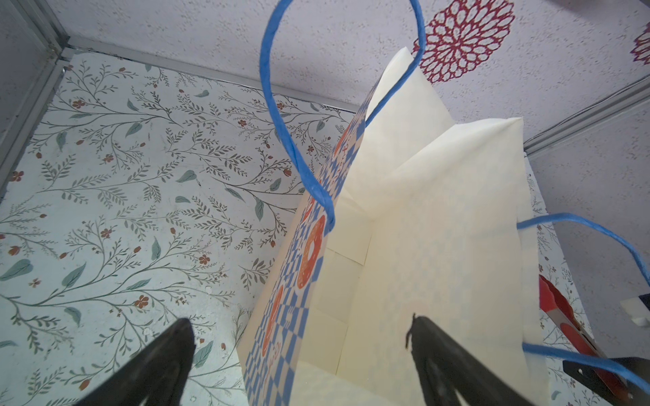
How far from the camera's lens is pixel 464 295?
7.42 inches

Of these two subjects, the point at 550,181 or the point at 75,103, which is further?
the point at 550,181

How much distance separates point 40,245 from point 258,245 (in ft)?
0.931

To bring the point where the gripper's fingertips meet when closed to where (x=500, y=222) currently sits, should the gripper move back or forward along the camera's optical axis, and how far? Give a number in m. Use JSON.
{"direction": "forward", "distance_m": 0.085}

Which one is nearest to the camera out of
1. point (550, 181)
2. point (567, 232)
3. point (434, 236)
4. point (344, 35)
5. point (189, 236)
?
point (434, 236)

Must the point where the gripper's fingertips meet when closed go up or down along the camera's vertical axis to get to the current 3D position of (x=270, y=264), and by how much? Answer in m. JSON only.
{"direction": "down", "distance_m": 0.045}

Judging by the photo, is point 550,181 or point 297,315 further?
point 550,181

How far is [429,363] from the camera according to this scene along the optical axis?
0.079 meters

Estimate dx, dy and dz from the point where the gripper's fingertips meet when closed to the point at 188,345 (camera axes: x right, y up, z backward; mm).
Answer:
(-41, 3, 13)

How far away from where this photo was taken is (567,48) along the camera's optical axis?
17.60 inches

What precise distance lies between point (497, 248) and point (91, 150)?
52.8 centimetres

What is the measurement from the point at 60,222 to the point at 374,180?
437 millimetres

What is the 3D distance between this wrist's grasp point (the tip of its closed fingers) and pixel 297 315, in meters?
0.030

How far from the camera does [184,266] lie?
0.338 m

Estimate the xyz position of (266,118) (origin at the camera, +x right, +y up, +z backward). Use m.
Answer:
(-0.080, 0.157, -0.464)

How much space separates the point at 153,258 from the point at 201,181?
131mm

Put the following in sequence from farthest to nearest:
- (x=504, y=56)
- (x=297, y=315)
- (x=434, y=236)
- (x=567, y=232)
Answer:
1. (x=567, y=232)
2. (x=504, y=56)
3. (x=434, y=236)
4. (x=297, y=315)

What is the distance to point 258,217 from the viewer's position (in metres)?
0.392

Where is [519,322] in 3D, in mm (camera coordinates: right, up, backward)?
(135, -72, -143)

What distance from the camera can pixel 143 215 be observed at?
1.135 ft

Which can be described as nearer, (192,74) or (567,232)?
(192,74)

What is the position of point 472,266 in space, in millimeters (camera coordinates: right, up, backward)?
(140, -51, -190)

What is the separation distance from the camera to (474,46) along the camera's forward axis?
0.447m

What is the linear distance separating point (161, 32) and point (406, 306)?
1.914ft

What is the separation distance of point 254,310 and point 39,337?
253 mm

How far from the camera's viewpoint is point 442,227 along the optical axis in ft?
0.801

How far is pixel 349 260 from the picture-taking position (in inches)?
16.13
